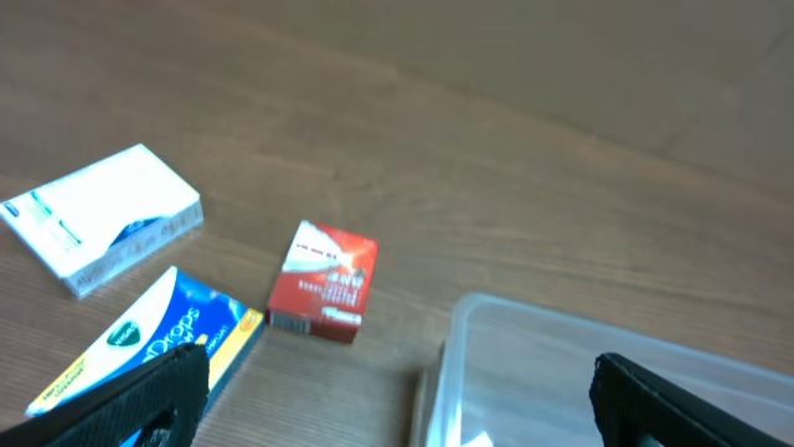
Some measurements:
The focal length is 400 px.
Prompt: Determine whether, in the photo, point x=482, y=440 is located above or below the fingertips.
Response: Below

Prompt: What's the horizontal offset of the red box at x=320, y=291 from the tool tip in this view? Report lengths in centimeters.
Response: Left: 6.1 cm

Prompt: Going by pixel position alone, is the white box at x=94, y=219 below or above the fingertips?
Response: Above

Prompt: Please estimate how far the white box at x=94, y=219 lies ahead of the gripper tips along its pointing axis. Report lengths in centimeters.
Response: 19.7 cm

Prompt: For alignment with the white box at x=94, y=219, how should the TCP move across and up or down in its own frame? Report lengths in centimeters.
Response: Left: 22.5 cm / down: 5.4 cm

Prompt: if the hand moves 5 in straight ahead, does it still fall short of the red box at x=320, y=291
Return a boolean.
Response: True

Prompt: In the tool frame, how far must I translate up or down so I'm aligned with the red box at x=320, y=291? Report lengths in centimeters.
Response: Down: 11.3 cm

